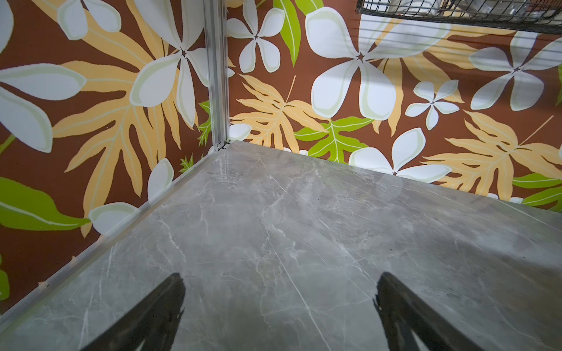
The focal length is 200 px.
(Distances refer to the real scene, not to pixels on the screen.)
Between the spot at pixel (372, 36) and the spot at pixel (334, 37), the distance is 73 millimetres.
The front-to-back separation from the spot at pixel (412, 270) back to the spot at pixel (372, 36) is 127 millimetres.
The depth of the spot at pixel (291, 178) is 414 millimetres.
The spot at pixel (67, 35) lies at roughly 214 millimetres from the camera.
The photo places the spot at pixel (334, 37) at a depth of 406 millimetres.
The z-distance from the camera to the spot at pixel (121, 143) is 299 millimetres.
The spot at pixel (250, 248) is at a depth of 266 millimetres.
